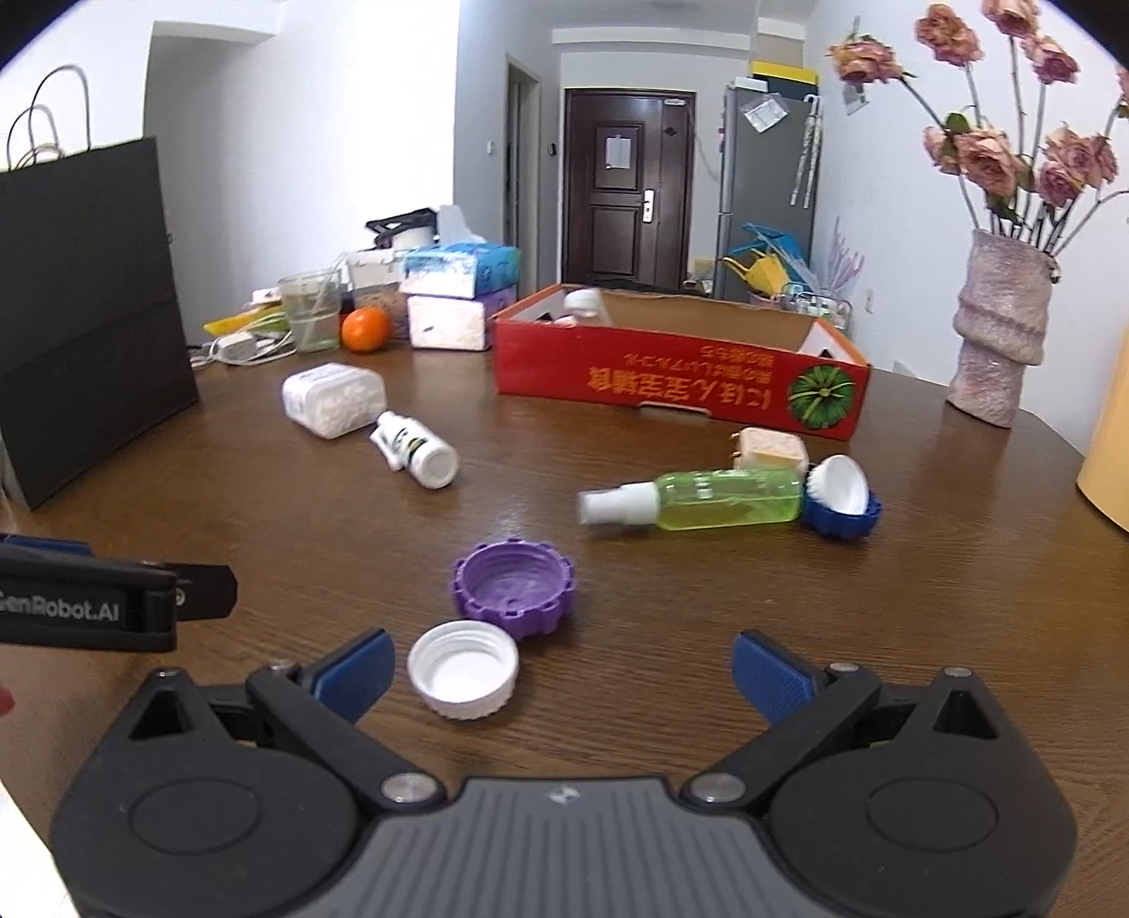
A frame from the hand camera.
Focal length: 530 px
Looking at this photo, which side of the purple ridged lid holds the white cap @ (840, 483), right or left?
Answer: right
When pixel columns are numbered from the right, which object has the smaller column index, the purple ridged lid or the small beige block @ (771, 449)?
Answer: the small beige block
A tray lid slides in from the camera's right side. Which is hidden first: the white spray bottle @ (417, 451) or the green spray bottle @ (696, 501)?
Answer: the green spray bottle
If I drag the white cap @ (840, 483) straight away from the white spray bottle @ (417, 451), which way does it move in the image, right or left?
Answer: right
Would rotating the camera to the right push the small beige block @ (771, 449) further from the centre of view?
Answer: no
